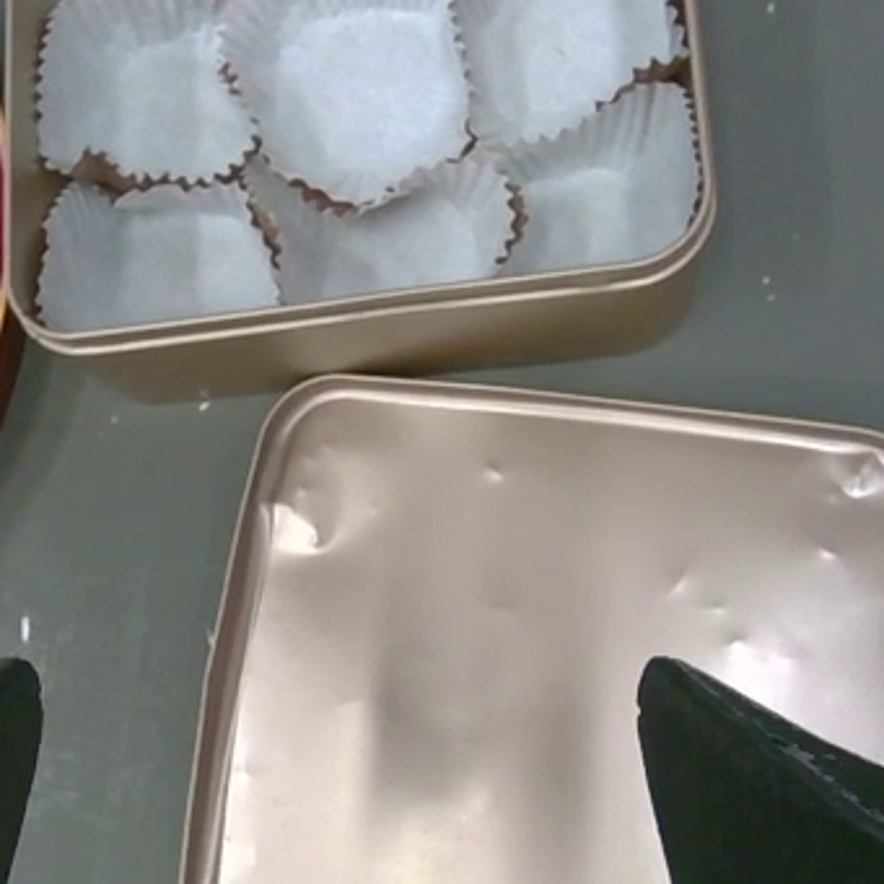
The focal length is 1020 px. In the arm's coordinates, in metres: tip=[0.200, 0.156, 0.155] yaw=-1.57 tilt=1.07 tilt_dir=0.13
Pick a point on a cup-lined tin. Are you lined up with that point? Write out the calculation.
Cup-lined tin: pixel (364, 343)
Where the gripper would land, going straight down: (458, 708)
Error right in the image ≈ -0.020 m
Error up in the image ≈ 0.098 m
Image right, in the arm's axes = (cos(yaw), sin(yaw)) = (cos(-1.57), sin(-1.57)) = (0.001, -1.000)
Image up, in the arm's axes = (-sin(yaw), cos(yaw)) = (1.000, 0.001)
Move = error right · image right + error up · image up = -0.020 · (0.001, -1.000) + 0.098 · (1.000, 0.001) = (0.098, 0.020) m
Goal = tip + move = (0.200, 0.156) + (0.098, 0.020) = (0.298, 0.176) m
Distance to move = √(0.098² + 0.020²) = 0.100 m
Lined up (within 0.02 m)? 0.100 ≥ 0.02, so no
